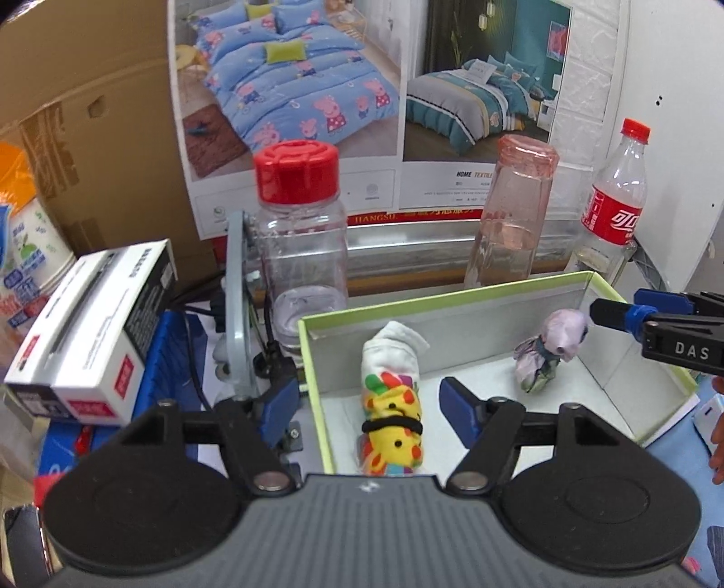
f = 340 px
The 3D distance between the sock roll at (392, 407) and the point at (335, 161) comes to 6.4 inches.
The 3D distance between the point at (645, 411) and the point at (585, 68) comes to 15.8 inches.
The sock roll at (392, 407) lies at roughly 8.5 inches from the camera.
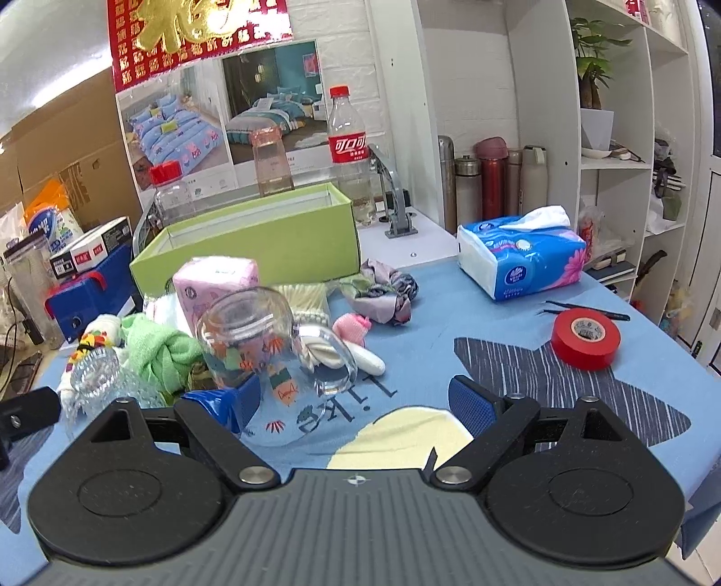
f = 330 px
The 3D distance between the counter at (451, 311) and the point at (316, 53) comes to 21.2 inches.
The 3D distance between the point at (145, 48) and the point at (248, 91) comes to 9.9 inches.
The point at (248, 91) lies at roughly 20.7 inches from the camera.
